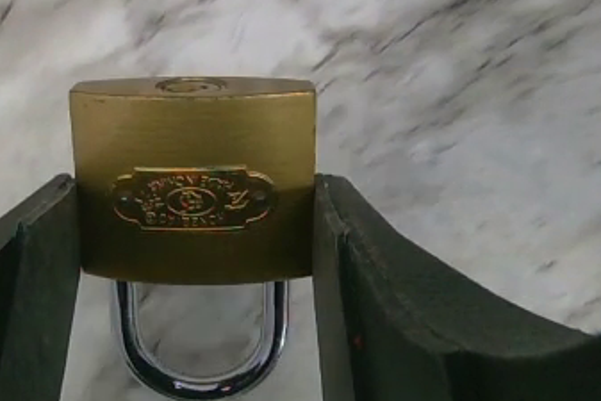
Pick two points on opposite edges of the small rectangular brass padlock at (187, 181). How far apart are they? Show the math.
Actual size ~ 4.6 cm
Edges: (77, 181), (312, 181)
Apparent size = 312 - 77 = 235 px
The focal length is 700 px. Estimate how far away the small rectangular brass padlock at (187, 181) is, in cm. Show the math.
Depth = focal length * actual size / apparent size = 700 * 4.6 / 235 = 13.7 cm
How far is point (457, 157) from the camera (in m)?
0.195
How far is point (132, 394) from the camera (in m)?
0.185
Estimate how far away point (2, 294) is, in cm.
8.8
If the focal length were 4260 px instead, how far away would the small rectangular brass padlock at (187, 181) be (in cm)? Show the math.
Depth = focal length * actual size / apparent size = 4260 * 4.6 / 235 = 83.4 cm
